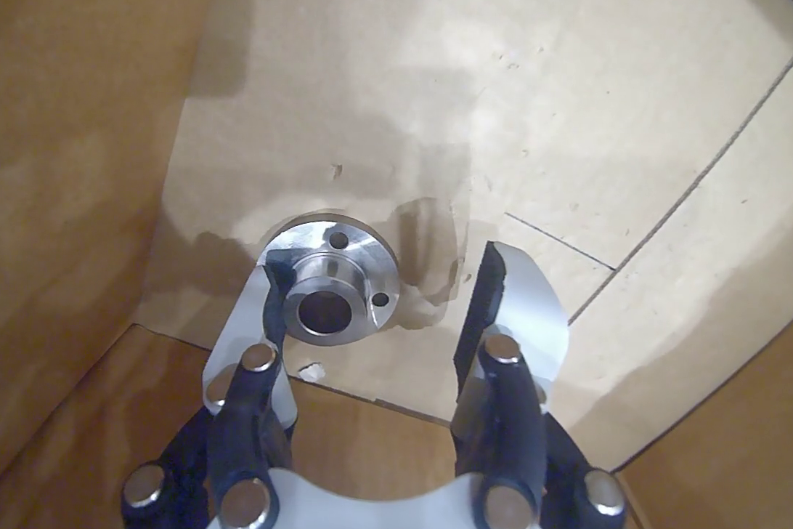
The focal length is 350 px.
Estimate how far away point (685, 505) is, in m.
0.18
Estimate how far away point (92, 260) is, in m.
0.10
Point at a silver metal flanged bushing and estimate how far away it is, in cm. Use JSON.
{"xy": [342, 296], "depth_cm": 13.1}
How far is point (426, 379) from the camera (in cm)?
17.0
